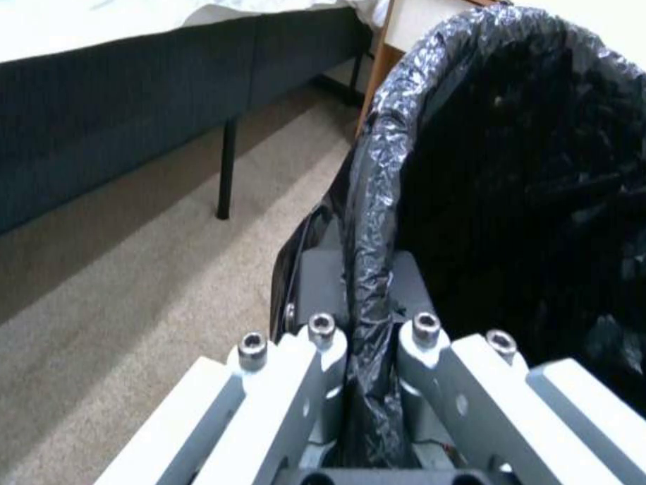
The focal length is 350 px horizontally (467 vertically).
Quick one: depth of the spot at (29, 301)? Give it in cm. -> 47.7
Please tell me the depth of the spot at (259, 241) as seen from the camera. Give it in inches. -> 28.3
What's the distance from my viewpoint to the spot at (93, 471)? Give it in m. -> 0.375
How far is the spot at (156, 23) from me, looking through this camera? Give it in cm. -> 30.7
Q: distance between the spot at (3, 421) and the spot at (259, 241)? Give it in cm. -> 43.6
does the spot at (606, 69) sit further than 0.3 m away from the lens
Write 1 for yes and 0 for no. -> 0
